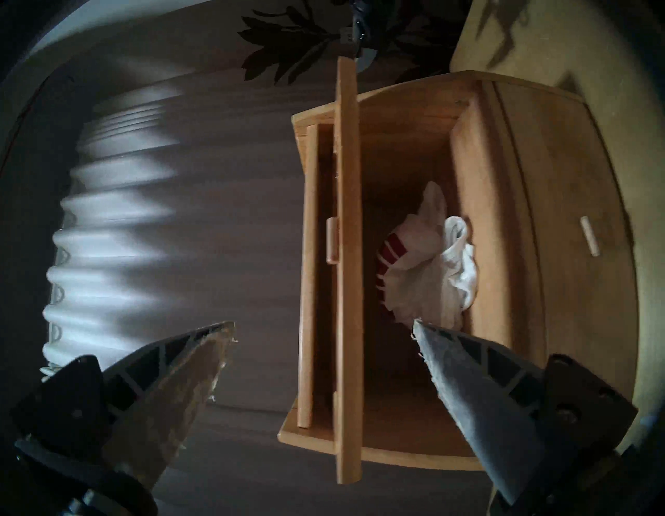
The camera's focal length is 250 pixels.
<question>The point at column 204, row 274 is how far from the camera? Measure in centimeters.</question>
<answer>116</answer>
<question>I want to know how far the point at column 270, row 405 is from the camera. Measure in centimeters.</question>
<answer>100</answer>
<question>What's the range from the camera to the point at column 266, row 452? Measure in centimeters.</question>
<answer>93</answer>
